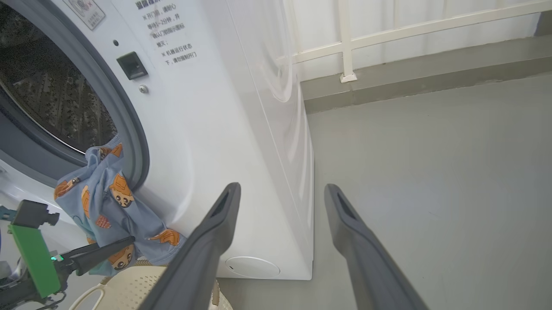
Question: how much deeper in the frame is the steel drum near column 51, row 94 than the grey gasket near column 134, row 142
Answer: Roughly 18.0 cm

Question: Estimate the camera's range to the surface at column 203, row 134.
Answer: Roughly 19.6 cm

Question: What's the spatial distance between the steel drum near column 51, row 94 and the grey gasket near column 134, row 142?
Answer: Roughly 38.0 cm

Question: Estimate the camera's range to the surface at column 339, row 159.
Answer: Roughly 64.3 cm

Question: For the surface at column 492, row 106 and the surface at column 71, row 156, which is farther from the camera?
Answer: The surface at column 492, row 106

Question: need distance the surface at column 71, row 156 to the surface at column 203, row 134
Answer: Roughly 34.8 cm

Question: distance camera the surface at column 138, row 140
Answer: Roughly 23.8 cm

